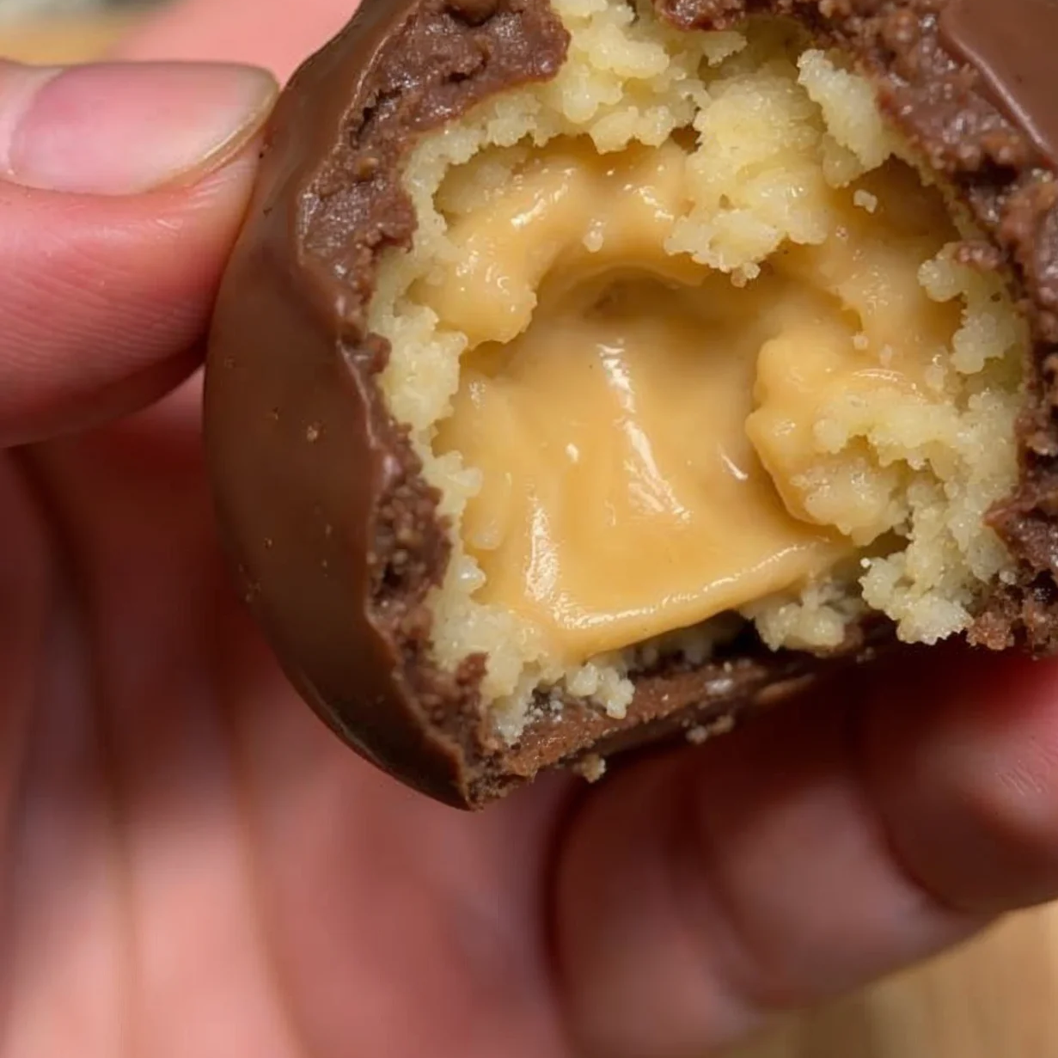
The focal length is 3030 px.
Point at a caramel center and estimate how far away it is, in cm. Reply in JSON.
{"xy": [666, 403], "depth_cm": 15.6}
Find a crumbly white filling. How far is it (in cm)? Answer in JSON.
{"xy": [734, 225], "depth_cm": 14.6}
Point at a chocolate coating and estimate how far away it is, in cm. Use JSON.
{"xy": [937, 82], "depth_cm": 13.7}
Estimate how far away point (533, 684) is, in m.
0.15
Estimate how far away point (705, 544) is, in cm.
15.2
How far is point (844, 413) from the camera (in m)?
0.14
